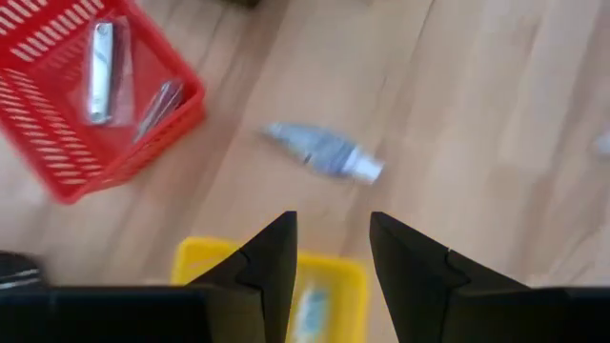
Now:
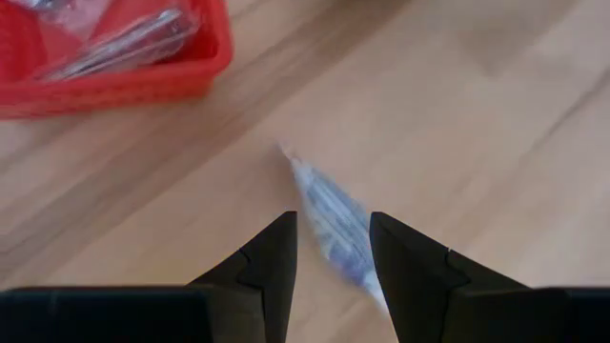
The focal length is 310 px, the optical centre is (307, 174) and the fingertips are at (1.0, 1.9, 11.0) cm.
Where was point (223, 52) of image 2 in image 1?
[199, 88]
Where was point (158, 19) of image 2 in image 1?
[162, 91]
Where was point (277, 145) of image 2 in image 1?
[262, 126]
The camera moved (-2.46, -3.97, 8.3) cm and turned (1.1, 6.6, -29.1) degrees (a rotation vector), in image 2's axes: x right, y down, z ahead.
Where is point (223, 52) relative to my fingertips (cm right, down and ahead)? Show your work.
Same point in image 1: (199, 88)
Lens distortion: small, but the point shifts too little to triangulate reliably
Estimated depth ≈ 9.4 cm
Right of the camera = (x - centre x) × depth / focal length = (223 - 307) × 9.4 / 310 = -2.5 cm
Down from the camera = (y - centre y) × depth / focal length = (52 - 174) × 9.4 / 310 = -3.7 cm
Offset = (right, down, depth) - fingertips = (-2.5, -3.7, 9.4) - (1.0, 1.9, 11.0) = (-3.5, -5.6, -1.6) cm
If I closed now, would that point be between the fingertips? no
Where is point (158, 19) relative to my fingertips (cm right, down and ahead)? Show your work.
Same point in image 1: (162, 91)
Lens distortion: small
Without the rotation = (162, 91) rotated by (-1.1, -6.6, 29.1) degrees = (180, 21)
Disparity in x = 180 - 158 = 22 px
Pixels from centre = 180 - 307 = -127 px
Depth = (focal length × move right - pixels from centre × move ahead) / disparity = (310 × (-2.46) - (-127) × 8.3) / 22 = (-762.6 - (-1054.1)) / 22 = 291.5 / 22 = 13.2 cm
Right of the camera = (x - centre x) × depth / focal length = (158 - 307) × 13.2 / 310 = -6.3 cm
Down from the camera = (y - centre y) × depth / focal length = (19 - 174) × 13.2 / 310 = -6.6 cm
Offset = (right, down, depth) - fingertips = (-6.3, -6.6, 13.2) - (1.0, 1.9, 11.0) = (-7.3, -8.5, 2.2) cm
If I closed now, would that point be between the fingertips? no
